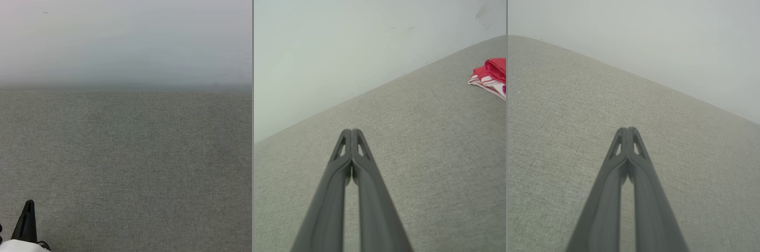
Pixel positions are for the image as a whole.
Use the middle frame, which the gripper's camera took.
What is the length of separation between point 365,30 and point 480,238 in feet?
1.842

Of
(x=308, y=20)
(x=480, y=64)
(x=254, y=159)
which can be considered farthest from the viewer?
(x=308, y=20)

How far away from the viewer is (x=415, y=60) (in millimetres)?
600

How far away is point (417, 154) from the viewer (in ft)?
0.760

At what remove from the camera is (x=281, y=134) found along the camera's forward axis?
1.567 ft

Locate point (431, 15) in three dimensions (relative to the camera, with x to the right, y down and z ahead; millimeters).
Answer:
(151, -330, 532)

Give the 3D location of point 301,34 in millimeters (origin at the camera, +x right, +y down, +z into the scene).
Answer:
(-255, -300, 513)

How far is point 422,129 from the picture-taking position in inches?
10.36

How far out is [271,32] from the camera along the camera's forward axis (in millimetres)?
500

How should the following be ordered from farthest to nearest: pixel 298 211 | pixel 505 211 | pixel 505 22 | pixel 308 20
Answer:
1. pixel 505 22
2. pixel 308 20
3. pixel 298 211
4. pixel 505 211

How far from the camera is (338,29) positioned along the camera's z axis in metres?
0.521

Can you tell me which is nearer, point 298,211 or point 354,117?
point 298,211

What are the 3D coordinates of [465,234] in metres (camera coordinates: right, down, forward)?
(0.073, 0.093, 0.159)

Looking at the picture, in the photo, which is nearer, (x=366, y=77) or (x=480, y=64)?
(x=480, y=64)

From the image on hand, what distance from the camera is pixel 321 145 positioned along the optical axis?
328mm

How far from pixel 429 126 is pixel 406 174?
3.36 inches

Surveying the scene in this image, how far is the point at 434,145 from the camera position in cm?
23.5

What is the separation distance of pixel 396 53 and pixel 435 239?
21.37 inches

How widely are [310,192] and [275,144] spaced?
0.883 ft

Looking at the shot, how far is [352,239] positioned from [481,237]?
12.0 centimetres

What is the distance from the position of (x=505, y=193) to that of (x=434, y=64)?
13.38 inches

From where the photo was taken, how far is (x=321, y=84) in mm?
609
